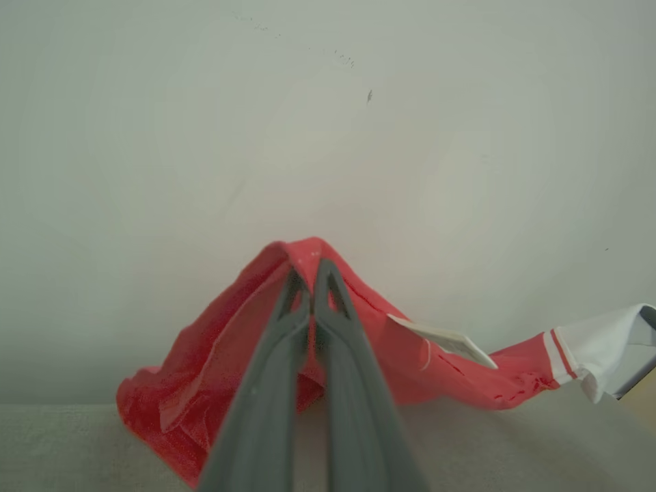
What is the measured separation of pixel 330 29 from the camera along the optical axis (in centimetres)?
23.1

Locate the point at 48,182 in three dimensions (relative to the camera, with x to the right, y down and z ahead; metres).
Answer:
(-0.192, -0.043, 0.212)

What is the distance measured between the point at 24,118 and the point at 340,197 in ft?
0.773

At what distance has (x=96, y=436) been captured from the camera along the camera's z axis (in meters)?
0.207

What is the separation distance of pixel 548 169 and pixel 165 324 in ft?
1.456

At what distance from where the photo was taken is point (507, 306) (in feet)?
1.690

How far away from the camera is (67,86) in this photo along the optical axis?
190 millimetres

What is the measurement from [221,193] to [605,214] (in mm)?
531

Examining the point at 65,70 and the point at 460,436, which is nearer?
the point at 65,70

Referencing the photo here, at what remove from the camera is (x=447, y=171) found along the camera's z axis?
338 millimetres

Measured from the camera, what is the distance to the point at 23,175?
20.4 cm

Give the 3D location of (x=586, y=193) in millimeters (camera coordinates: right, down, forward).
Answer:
(335, -69, 446)

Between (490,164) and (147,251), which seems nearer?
(147,251)

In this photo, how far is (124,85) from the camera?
0.202 metres

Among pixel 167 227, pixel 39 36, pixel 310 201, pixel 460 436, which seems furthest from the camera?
pixel 460 436

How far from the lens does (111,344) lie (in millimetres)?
295

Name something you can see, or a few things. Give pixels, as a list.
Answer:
- red garment [191, 403]

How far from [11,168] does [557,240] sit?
592mm
